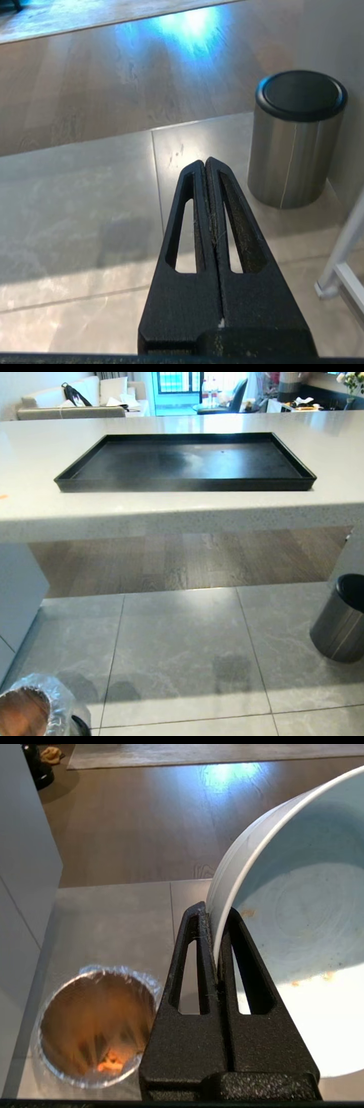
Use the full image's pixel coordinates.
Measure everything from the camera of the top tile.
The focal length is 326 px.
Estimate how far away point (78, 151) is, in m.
1.153
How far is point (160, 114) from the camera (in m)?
1.239
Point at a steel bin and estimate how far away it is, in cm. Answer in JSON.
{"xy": [293, 139], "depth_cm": 73.3}
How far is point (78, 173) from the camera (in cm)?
108.4
